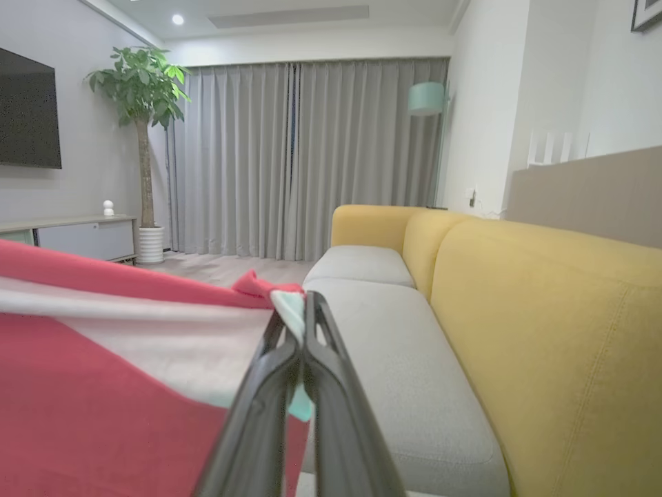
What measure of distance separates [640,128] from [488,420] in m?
1.195

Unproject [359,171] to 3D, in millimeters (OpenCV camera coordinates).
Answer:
(286, -782, 3611)

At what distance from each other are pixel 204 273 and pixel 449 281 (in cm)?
231.1

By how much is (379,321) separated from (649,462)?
67.7 centimetres

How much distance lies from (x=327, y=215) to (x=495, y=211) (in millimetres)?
2110

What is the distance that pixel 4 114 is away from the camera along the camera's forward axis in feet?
6.341

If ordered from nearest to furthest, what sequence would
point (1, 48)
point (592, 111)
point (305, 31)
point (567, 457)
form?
point (567, 457), point (592, 111), point (1, 48), point (305, 31)

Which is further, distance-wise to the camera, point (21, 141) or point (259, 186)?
point (259, 186)

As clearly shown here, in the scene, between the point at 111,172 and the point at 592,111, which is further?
the point at 111,172

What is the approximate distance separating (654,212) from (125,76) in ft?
11.329

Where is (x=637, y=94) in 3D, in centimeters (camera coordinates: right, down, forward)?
(107.2, -53.6, 128.6)

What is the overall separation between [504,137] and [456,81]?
1490 millimetres

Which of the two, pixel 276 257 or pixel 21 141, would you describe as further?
pixel 276 257

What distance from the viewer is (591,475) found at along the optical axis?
1.556ft

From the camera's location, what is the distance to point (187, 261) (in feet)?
11.110

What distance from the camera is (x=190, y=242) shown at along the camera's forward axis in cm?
386.2

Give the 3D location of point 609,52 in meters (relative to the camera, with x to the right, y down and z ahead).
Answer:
(1.098, -0.772, 1.456)

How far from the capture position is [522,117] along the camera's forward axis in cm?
163.8

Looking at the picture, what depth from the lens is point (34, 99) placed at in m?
2.126

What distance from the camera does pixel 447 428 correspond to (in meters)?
0.601

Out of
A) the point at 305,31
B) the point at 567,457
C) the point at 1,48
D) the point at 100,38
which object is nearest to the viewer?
the point at 567,457

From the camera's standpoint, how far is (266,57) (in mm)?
3491

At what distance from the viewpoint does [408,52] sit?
133.03 inches
